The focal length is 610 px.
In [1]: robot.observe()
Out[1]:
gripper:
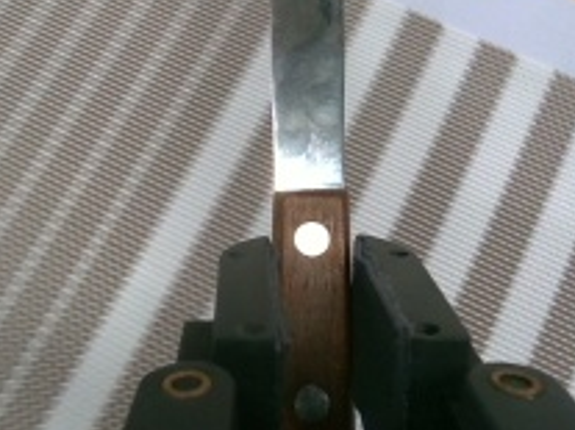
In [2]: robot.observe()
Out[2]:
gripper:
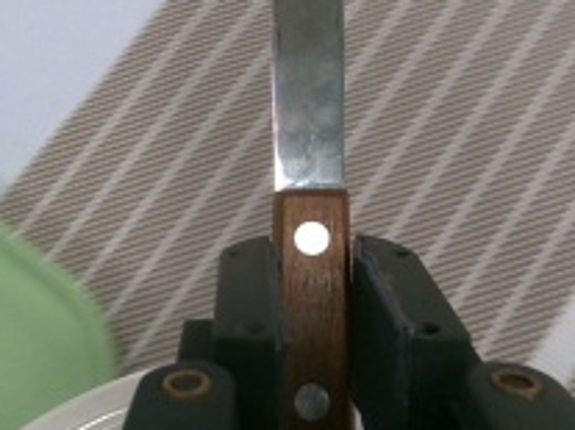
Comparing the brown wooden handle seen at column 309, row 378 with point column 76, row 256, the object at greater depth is point column 76, row 256.
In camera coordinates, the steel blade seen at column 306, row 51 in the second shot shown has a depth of 10 centimeters.
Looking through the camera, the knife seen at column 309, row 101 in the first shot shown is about 10 centimeters away.
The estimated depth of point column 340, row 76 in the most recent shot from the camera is 10 centimeters.
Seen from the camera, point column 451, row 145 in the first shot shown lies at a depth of 17 centimeters.
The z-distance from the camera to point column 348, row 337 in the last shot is 9 centimeters.
